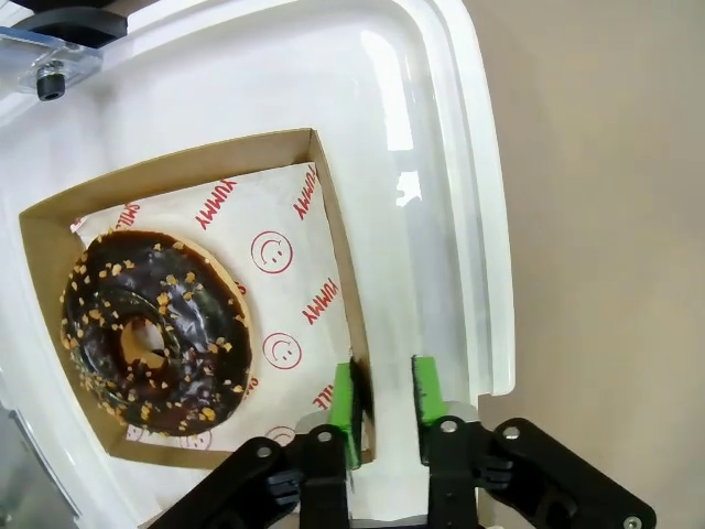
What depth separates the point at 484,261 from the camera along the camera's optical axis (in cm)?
14.8

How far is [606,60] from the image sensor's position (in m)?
0.15

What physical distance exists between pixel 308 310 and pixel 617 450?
226 millimetres

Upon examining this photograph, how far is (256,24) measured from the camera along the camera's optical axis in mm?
124

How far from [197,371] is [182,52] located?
12.4 centimetres

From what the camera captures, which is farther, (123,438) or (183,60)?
(123,438)

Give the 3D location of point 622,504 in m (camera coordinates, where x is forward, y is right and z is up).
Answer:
(0.060, 0.060, -0.049)

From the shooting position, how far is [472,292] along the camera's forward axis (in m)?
0.15

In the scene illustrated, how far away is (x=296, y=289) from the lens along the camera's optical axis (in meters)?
0.16

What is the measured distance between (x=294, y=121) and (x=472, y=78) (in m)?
0.07

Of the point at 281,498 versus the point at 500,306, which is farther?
the point at 500,306

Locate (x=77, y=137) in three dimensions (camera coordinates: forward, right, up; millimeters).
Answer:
(145, -120, 61)

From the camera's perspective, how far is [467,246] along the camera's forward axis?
0.15 metres

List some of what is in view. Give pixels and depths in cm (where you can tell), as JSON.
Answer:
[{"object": "nut-topped donut", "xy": [155, 336]}, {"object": "white tray", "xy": [441, 132], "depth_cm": 13.7}, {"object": "box", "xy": [336, 236], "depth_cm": 14.8}]

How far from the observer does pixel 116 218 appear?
150 millimetres

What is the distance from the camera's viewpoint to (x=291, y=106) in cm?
13.9

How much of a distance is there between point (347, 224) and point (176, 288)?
2.73 inches

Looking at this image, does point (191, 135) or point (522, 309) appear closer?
point (191, 135)
